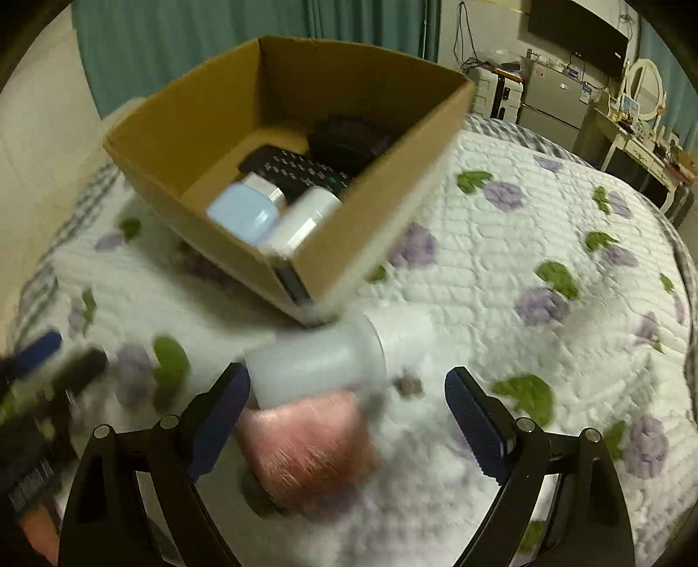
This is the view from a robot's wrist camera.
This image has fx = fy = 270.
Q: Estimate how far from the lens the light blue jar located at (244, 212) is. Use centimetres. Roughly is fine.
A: 17
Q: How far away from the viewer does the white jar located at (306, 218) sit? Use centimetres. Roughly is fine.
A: 17
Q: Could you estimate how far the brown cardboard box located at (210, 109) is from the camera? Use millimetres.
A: 190
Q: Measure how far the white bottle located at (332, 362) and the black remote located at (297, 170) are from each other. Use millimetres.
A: 157
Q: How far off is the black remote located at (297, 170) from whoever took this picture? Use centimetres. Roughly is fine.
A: 20
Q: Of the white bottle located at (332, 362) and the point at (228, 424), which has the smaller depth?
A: point at (228, 424)
